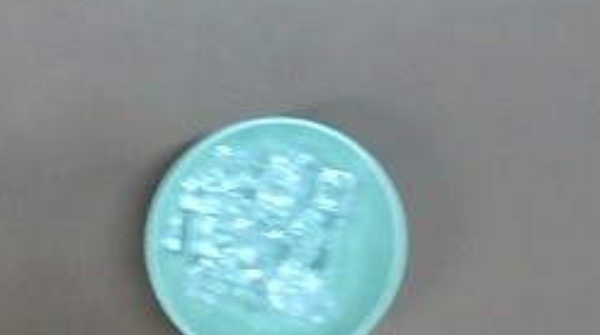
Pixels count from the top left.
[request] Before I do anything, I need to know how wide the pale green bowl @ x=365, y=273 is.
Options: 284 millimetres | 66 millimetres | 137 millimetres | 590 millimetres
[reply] 137 millimetres
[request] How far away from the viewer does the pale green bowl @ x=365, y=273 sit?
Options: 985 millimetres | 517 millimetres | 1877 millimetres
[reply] 517 millimetres
